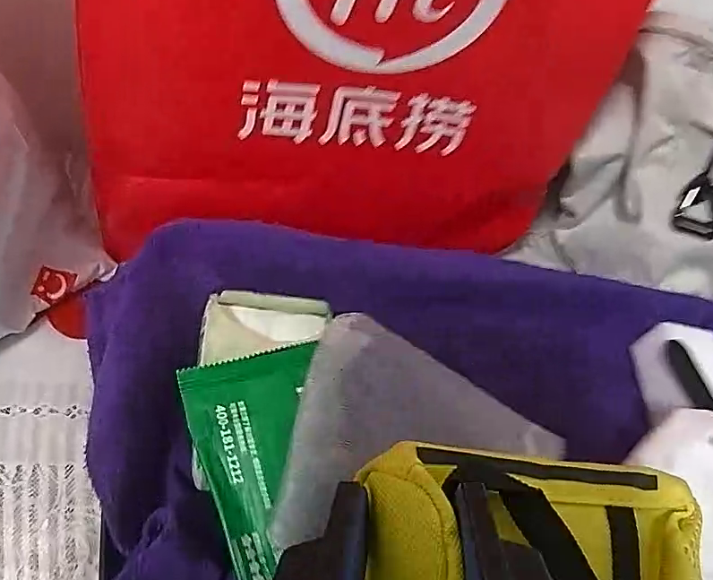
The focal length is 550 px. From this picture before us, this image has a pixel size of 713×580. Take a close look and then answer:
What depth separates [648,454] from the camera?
0.628 ft

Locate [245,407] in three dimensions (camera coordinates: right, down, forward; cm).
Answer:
(-3.8, 3.9, 18.0)

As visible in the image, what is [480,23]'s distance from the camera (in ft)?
0.621

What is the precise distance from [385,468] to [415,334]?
14.1 cm

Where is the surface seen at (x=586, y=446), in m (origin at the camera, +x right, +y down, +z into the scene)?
(0.109, 0.073, 0.238)

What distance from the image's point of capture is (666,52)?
0.813ft

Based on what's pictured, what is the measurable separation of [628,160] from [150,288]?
0.257 m

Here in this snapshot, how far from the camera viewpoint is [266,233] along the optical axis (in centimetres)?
23.8

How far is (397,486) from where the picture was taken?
0.369ft

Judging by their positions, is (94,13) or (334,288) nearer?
(94,13)

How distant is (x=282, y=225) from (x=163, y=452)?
0.122 m

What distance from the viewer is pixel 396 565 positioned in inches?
4.11

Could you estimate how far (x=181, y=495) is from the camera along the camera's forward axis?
0.539 feet

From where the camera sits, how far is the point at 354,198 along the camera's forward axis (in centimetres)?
25.0

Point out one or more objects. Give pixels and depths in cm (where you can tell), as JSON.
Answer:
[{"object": "clear pouch", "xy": [390, 411]}, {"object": "purple cloth", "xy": [417, 285], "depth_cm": 25.4}, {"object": "green packet", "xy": [238, 446], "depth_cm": 17.4}, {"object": "yellow pouch", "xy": [561, 545], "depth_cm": 11.3}]

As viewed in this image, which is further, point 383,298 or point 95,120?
point 383,298

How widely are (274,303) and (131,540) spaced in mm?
105

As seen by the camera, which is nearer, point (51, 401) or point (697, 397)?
point (51, 401)
